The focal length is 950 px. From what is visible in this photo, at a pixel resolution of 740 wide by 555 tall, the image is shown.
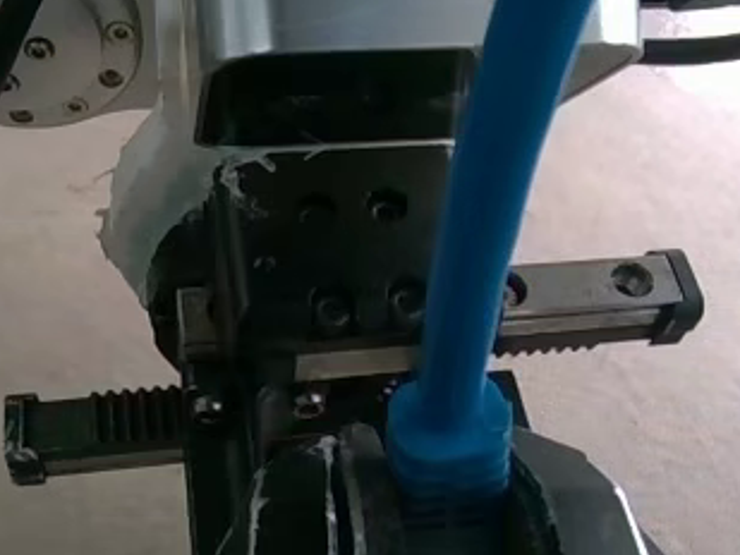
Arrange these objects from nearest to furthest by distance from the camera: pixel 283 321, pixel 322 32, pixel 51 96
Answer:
pixel 322 32, pixel 283 321, pixel 51 96

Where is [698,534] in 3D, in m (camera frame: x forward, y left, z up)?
(0.179, -0.062, -0.049)

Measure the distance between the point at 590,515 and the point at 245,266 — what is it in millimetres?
66

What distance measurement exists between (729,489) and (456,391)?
0.134 meters

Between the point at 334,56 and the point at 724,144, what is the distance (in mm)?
249

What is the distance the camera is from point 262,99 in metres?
0.107

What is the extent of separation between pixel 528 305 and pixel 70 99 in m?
0.097

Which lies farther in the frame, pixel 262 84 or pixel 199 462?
pixel 199 462

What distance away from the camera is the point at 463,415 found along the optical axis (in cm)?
7.8

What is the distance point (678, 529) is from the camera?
18.0 centimetres

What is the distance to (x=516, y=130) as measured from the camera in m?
0.064

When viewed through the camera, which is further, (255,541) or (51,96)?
(51,96)

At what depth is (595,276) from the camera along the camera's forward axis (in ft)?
0.476

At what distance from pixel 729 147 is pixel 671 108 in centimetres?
3.0

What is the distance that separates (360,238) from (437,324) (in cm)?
5.4

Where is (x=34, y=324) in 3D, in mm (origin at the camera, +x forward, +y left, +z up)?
(246, 89, -12)

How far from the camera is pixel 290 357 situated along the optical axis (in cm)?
12.4

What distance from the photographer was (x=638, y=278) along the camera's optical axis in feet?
0.486

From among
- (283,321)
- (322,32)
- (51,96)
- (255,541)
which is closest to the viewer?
(255,541)

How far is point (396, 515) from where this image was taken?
7.3 centimetres

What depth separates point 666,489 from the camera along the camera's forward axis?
0.621 ft

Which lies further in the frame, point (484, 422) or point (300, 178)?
point (300, 178)

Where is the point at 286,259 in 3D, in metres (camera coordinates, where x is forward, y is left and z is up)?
(0.126, 0.011, 0.002)
